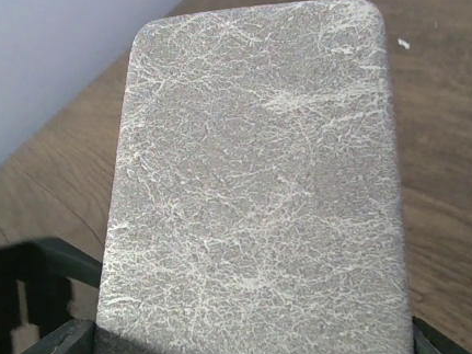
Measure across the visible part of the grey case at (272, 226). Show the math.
Actual size ≈ 6.3 cm
Endpoints: (108, 226), (401, 226)
Size in the image = 401 - 108 = 293 px
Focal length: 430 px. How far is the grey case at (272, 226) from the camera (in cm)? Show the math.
Depth = focal length × actual size / size in the image = 430 × 6.3 / 293 = 9.2 cm
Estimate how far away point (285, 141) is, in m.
0.095
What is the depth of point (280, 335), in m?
0.082
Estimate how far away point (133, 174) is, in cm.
10.0
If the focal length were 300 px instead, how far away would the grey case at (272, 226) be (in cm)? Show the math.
Depth = focal length × actual size / size in the image = 300 × 6.3 / 293 = 6.5 cm
